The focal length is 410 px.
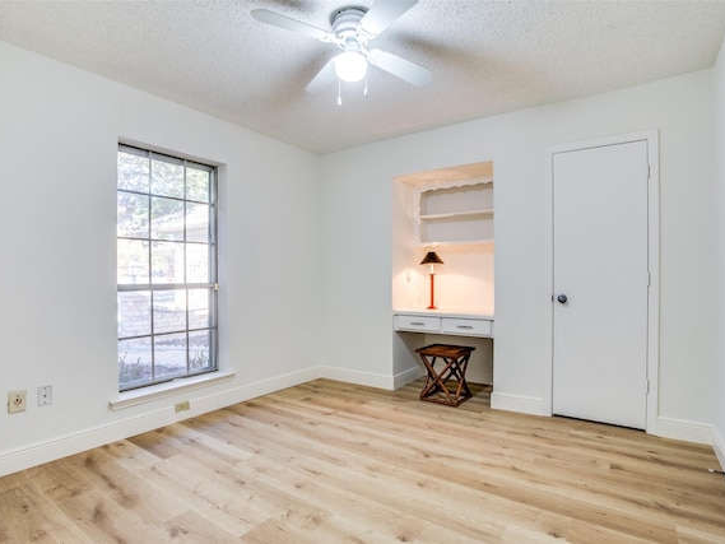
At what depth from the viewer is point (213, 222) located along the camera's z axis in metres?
3.49

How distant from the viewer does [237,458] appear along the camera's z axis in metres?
2.44

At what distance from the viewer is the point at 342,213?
4277mm

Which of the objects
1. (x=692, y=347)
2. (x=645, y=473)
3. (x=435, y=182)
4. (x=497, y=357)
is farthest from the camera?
(x=435, y=182)

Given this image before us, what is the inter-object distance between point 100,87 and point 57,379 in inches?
72.5

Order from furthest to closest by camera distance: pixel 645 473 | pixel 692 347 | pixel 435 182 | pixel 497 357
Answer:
1. pixel 435 182
2. pixel 497 357
3. pixel 692 347
4. pixel 645 473

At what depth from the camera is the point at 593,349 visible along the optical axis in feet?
9.63

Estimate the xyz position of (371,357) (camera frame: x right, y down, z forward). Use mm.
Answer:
(87, 842, 4051)

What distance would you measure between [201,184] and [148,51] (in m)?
1.19

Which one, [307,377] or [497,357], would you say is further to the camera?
[307,377]

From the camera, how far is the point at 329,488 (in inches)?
82.3

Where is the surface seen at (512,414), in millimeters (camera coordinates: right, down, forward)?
(1159, 1101, 3170)

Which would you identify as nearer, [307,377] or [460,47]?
[460,47]

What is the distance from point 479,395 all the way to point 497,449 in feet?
3.75

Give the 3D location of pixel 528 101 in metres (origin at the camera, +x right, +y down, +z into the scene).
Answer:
(1.24, -1.27, 3.07)

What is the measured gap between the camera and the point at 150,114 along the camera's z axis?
2.92m

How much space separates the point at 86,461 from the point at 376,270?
264 cm

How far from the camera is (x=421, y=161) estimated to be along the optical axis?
3759 millimetres

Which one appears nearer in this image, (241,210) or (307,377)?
(241,210)

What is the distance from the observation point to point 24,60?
7.65 feet

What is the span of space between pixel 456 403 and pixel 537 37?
2624 millimetres

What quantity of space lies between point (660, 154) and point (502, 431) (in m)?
2.13

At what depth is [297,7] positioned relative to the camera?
197cm
